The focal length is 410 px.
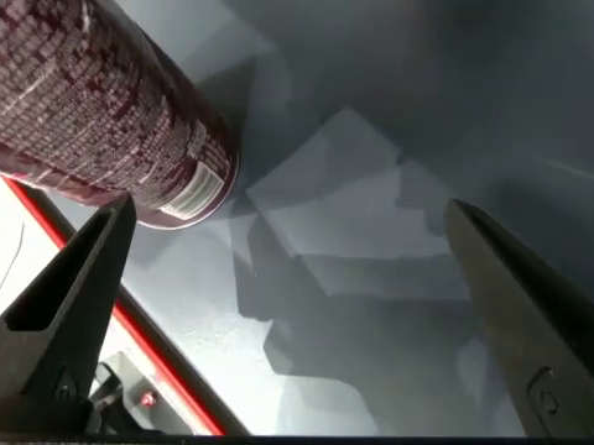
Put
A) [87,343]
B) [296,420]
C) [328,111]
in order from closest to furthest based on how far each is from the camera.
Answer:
[87,343] < [296,420] < [328,111]

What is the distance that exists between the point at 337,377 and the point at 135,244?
0.122 m

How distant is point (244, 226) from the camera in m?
0.208

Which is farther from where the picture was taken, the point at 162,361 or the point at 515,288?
the point at 162,361

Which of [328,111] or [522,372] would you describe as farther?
[328,111]

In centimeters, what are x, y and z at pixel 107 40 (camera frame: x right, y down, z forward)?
(-4.7, -4.5, 9.5)

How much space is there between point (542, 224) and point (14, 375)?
8.35 inches

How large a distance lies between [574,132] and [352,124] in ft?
0.348

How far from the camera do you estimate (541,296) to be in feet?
0.299

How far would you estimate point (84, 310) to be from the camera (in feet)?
0.274

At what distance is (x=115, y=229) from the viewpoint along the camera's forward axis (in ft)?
0.340

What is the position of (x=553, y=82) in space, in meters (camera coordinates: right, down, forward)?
(0.127, -0.070, 0.213)

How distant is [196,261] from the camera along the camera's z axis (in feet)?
0.677

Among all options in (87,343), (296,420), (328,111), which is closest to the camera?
(87,343)

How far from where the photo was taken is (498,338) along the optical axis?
0.101 m

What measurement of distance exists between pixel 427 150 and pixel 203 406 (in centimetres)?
16.8

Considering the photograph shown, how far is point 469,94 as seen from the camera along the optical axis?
214 mm

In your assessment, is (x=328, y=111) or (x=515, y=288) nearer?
(x=515, y=288)

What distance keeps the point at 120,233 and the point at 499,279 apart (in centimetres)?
9.7

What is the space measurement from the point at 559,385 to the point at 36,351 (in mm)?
96

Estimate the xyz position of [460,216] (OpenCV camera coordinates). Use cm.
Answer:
(4.5, -0.2, 11.7)

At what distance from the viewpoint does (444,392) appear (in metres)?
0.187

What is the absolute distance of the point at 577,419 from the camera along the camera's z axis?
7.6 cm
